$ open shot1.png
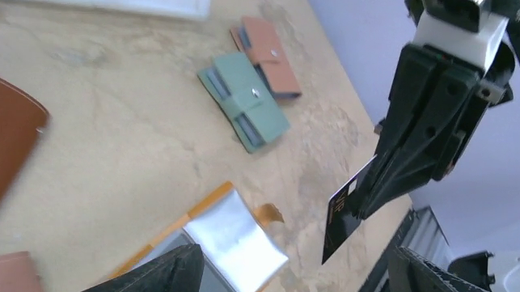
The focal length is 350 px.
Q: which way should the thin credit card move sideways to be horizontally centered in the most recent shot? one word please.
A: Left
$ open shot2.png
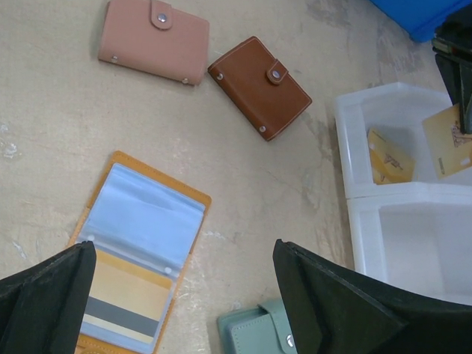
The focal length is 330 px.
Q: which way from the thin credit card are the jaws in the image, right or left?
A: Right
